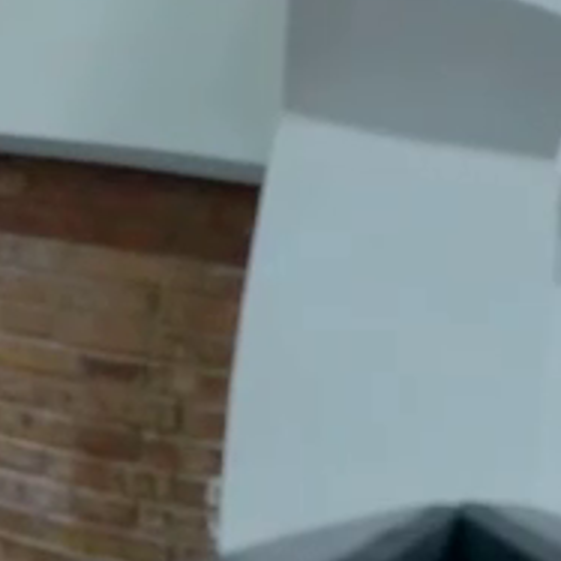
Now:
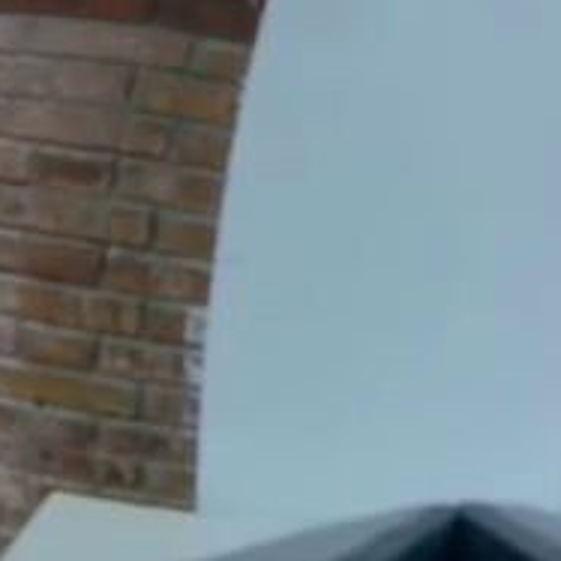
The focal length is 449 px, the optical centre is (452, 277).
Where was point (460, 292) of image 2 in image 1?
[411, 470]
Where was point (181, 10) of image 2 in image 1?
[190, 242]
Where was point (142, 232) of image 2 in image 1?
[170, 419]
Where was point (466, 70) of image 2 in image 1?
[401, 300]
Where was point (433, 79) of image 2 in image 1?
[376, 312]
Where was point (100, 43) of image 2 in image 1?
[128, 269]
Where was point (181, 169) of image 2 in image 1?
[199, 370]
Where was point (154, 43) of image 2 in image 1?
[171, 269]
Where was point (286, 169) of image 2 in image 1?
[272, 391]
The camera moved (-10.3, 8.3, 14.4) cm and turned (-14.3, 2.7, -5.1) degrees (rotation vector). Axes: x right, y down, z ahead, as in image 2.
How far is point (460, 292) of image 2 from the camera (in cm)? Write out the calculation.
In image 1: (411, 470)
Lens distortion: too large to triangulate
Depth ≈ 44.4 cm
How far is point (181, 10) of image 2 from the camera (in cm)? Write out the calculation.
In image 1: (190, 242)
Lens distortion: too large to triangulate
Depth ≈ 48.5 cm
